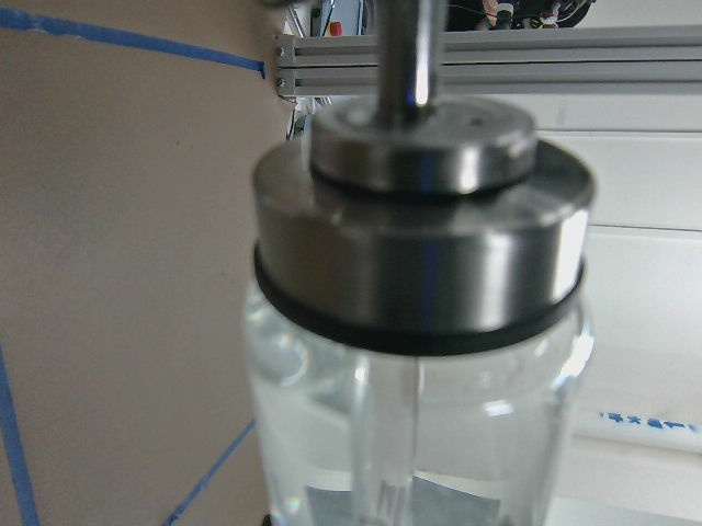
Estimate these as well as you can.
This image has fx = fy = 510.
> In this picture, how far from the camera is pixel 611,70?
47.7cm
> Pixel 125,309 closer than pixel 191,228? Reply YES or NO.
YES
> How much distance separates the camera from pixel 638,32?
46.4cm
